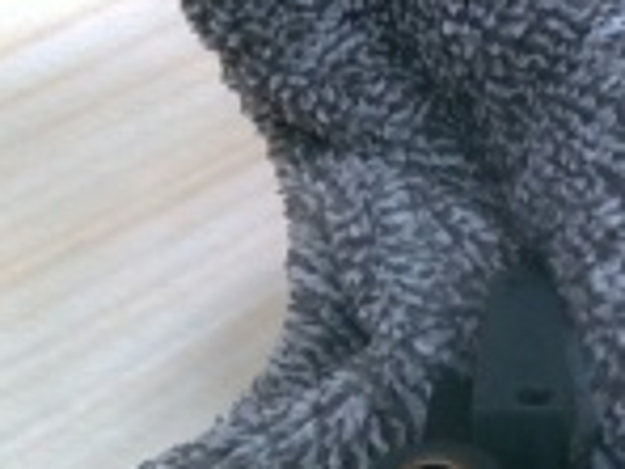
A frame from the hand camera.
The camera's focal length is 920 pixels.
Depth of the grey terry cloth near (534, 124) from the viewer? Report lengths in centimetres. 9.6
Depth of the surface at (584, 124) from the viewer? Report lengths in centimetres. 9.2
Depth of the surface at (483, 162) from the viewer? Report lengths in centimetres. 10.6
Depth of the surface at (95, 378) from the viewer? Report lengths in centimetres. 17.9
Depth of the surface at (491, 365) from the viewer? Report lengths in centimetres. 8.1
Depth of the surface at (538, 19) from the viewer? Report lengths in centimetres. 9.4
